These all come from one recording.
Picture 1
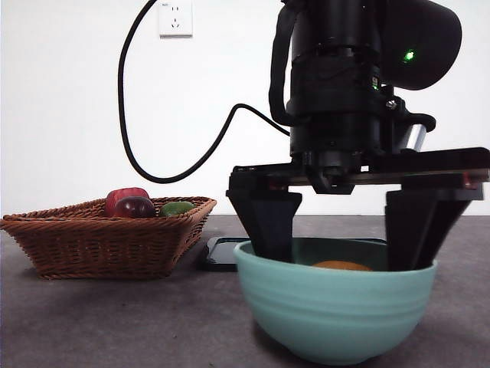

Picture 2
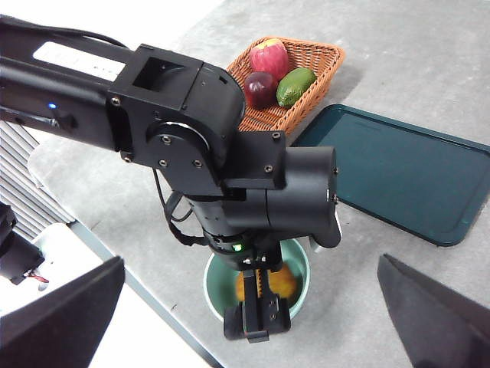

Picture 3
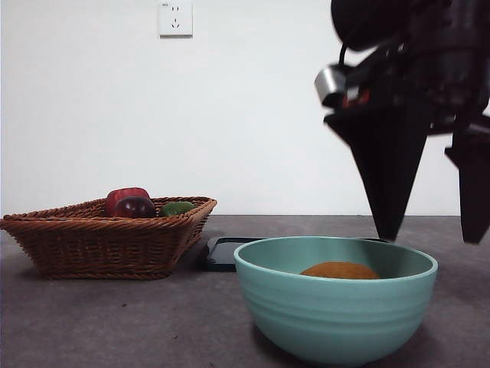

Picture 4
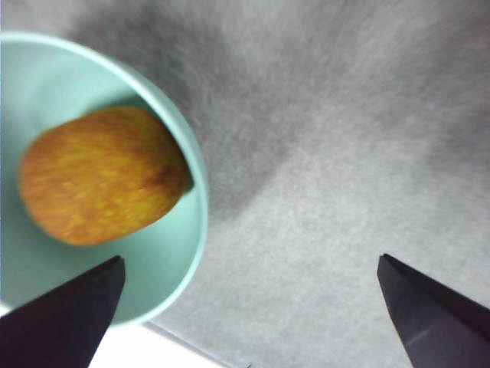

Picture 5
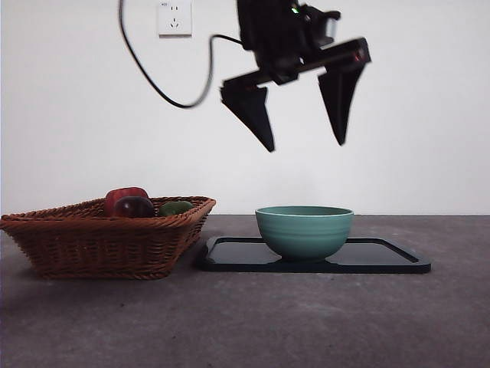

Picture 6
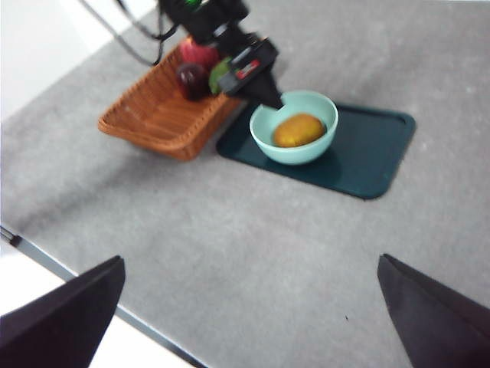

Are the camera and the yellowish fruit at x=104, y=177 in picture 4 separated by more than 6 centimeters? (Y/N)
Y
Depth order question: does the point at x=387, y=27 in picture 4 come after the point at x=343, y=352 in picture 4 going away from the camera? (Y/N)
N
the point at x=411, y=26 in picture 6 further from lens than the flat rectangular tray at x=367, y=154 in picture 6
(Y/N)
Y
